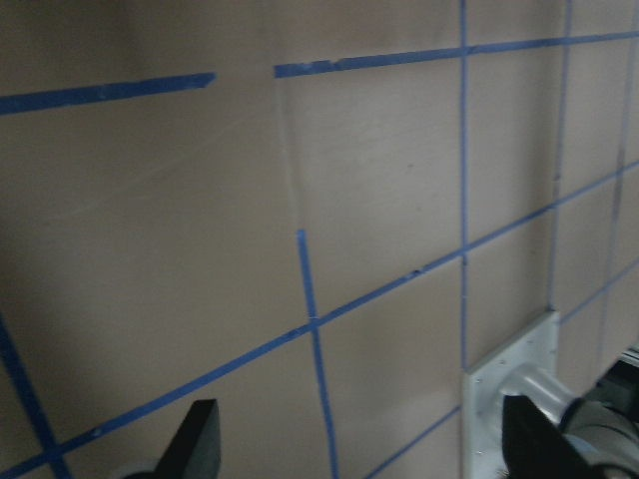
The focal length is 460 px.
Depth-wise, the spot at pixel [447, 184] exceeds the spot at pixel [337, 124] by 0.122 m.
Measured from the camera, the closer of the spot at pixel [75, 225] and the spot at pixel [339, 113] is the spot at pixel [75, 225].
Seen from the camera, the spot at pixel [405, 236] lies at a depth of 0.521 m.
